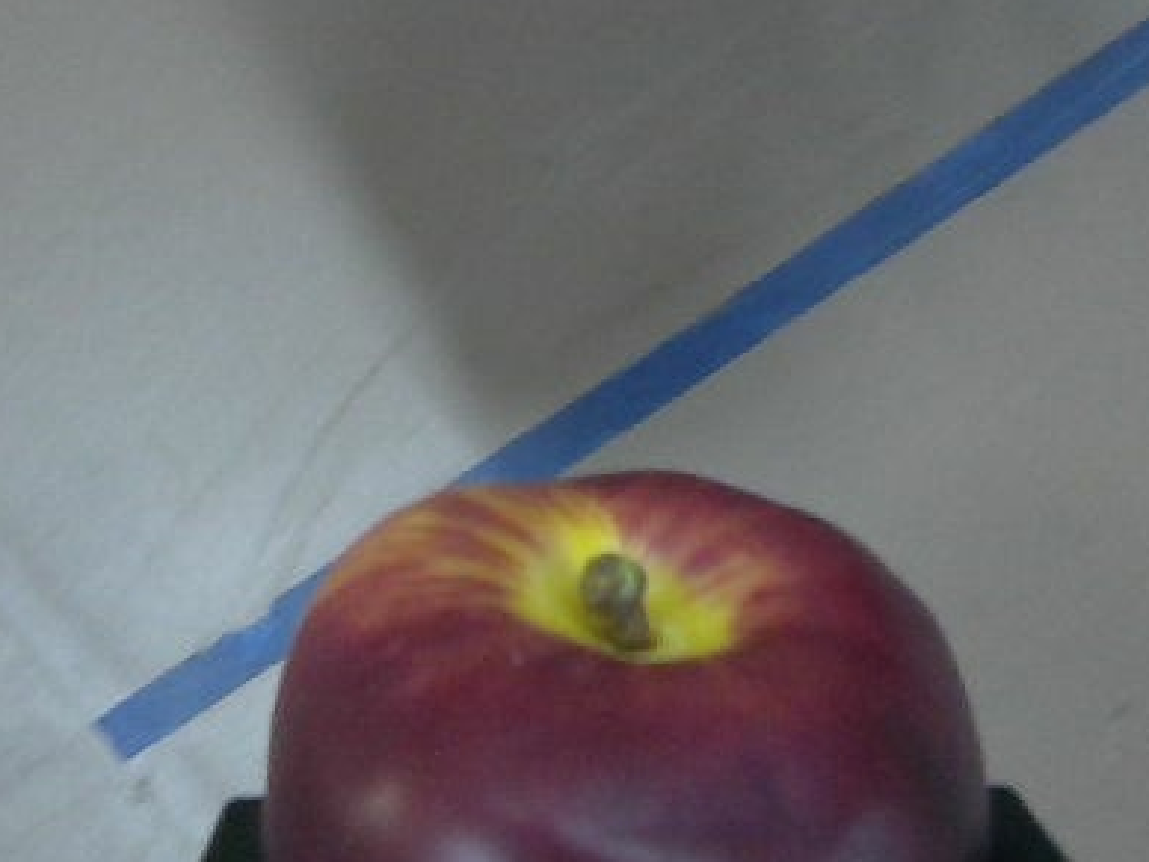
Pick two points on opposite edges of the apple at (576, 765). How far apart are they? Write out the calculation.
True span ≈ 6.7 cm
Endpoints: (271, 763), (982, 769)
Span in the image = √((982 - 271)² + (769 - 763)²) = 711 px
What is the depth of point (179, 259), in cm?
21.9
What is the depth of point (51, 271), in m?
0.218
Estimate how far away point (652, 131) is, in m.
0.222
